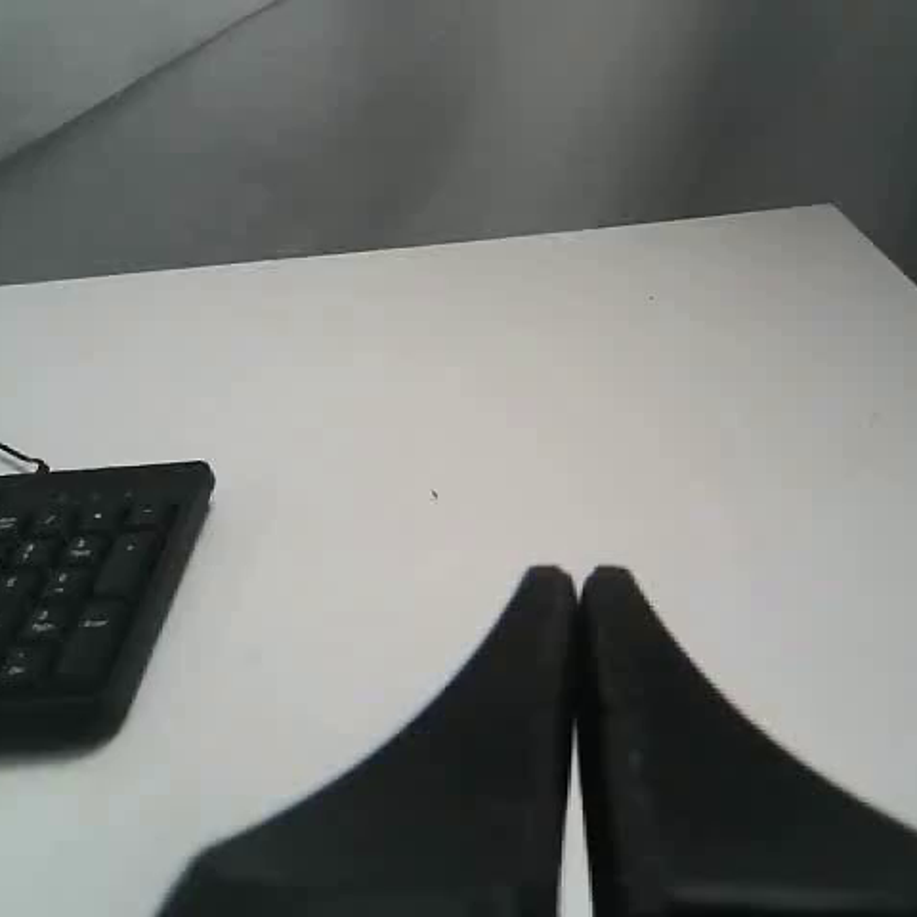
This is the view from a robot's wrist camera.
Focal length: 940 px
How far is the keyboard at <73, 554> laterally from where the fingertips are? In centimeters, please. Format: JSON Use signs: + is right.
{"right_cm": -19.1}
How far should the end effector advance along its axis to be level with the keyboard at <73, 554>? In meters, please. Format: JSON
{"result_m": 0.231}
